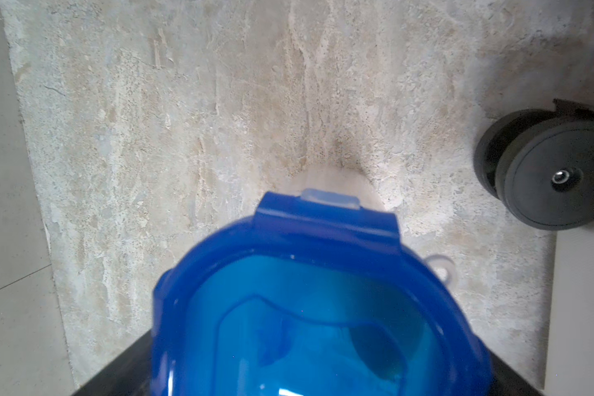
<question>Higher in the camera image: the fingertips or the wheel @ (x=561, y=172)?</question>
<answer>The wheel @ (x=561, y=172)</answer>
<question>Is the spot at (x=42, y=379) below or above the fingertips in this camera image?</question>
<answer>Below</answer>
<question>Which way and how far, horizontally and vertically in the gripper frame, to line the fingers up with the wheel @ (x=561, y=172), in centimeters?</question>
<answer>Right by 13.9 cm / up by 2.4 cm</answer>
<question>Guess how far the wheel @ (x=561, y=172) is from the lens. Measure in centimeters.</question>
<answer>About 14.8 cm</answer>
